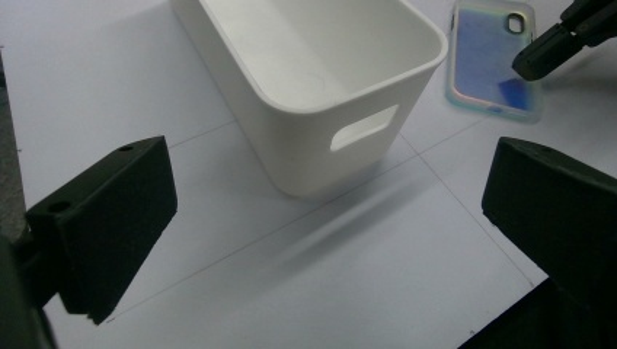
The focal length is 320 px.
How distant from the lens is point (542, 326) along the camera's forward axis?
0.177m

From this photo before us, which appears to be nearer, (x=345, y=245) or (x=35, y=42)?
(x=345, y=245)

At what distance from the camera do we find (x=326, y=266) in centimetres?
18.9

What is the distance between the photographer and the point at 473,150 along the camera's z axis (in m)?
0.235

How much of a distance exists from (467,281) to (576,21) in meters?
0.221

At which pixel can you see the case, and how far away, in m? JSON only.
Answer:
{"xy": [483, 66], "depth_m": 0.279}

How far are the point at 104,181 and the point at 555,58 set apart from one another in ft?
1.030

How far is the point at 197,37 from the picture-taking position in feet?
0.768

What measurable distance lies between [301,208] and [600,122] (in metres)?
0.251

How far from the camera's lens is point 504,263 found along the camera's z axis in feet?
0.635

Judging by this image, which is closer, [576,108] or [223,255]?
[223,255]

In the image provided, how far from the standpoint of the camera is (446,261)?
0.634 feet

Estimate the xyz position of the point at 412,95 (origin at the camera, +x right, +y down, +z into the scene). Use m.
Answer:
(0.052, -0.040, 0.157)

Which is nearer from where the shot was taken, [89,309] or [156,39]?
[89,309]

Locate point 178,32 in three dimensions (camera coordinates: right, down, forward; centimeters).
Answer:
(-12.0, -13.1, 28.9)

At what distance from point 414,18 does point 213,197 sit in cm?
15.9

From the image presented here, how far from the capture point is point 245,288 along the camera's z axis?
0.594 feet

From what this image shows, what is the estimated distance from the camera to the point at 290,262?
190 mm
